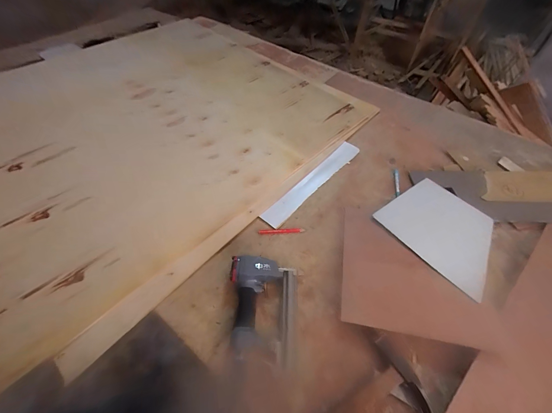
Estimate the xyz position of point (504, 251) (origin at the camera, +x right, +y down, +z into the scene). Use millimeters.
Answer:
(593, 118, 663)

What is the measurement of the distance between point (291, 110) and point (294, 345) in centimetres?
81.6

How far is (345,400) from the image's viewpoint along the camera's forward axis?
467 millimetres

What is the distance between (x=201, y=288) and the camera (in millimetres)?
591

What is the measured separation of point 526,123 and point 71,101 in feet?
7.12

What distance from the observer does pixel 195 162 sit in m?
0.82

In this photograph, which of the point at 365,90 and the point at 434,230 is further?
the point at 365,90

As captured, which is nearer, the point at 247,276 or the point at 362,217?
the point at 247,276

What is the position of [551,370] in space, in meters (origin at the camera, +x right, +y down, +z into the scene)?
(0.522, 0.311, 0.484)

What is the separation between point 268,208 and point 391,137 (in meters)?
0.53

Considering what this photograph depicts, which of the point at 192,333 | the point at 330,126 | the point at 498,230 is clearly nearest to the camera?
the point at 192,333

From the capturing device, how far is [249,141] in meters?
0.87

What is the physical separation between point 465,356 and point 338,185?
0.49 meters

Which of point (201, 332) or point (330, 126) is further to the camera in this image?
point (330, 126)

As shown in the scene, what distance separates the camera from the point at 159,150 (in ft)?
2.83

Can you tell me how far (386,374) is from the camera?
0.47 meters

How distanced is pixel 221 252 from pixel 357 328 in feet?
1.18

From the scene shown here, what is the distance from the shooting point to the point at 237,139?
879 millimetres

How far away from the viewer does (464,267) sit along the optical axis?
593 mm

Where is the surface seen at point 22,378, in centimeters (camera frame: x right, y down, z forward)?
(-48.2, 32.8, 48.4)

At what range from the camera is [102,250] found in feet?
2.17

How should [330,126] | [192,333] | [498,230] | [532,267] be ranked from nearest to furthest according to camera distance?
[192,333], [532,267], [498,230], [330,126]

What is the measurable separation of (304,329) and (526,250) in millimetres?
622
